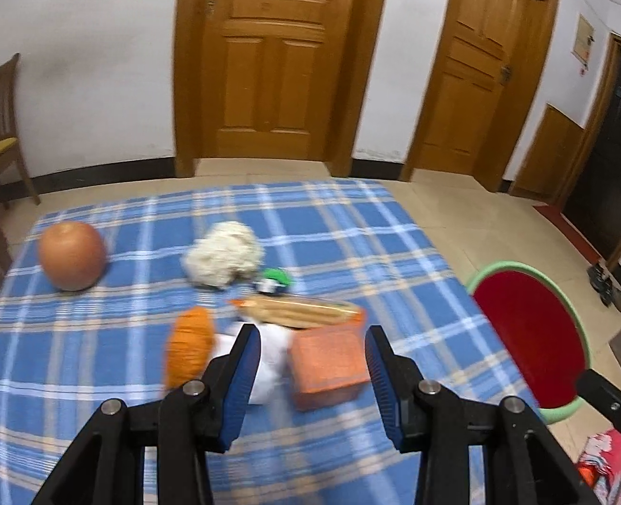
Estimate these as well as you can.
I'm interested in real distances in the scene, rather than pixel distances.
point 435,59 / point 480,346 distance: 162.9 cm
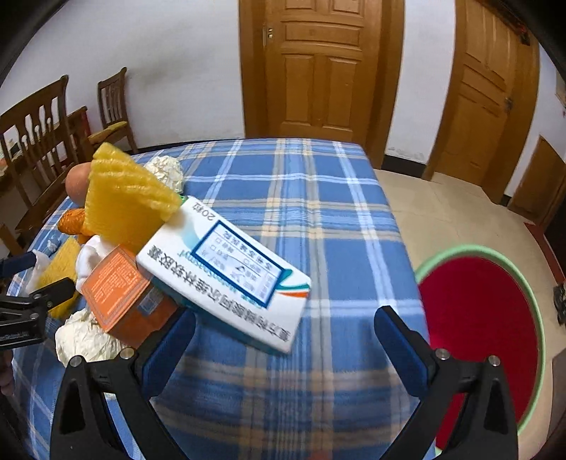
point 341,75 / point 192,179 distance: 148.7 cm
